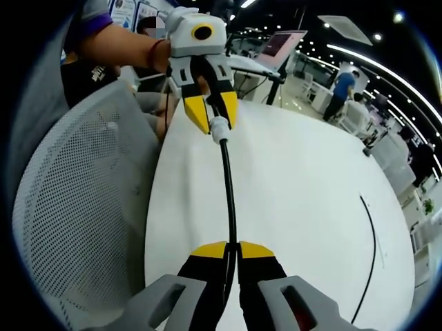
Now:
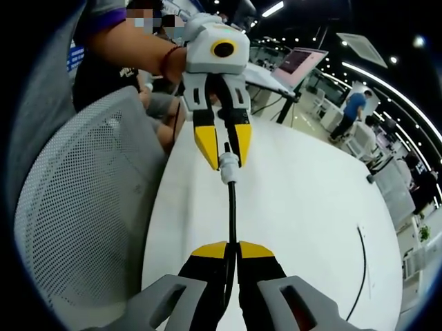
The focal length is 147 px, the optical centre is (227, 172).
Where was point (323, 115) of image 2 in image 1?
[313, 98]
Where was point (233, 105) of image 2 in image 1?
[217, 77]
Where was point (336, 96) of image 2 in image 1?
[325, 78]
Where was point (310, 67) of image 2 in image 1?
[291, 48]
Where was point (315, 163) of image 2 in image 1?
[309, 139]
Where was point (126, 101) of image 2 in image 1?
[119, 92]
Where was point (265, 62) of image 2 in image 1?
[250, 52]
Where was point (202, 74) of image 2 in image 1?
[187, 57]
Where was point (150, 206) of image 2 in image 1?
[150, 193]
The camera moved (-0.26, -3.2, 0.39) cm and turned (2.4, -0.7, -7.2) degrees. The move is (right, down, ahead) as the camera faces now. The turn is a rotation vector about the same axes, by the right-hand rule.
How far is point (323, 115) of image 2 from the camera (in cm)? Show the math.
Match in image 1: (313, 98)
Lens distortion: too large to triangulate
Depth by eye ~ 322.3 cm
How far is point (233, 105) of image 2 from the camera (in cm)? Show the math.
Match in image 1: (217, 77)
Lens distortion: too large to triangulate
Depth by eye ~ 17.1 cm
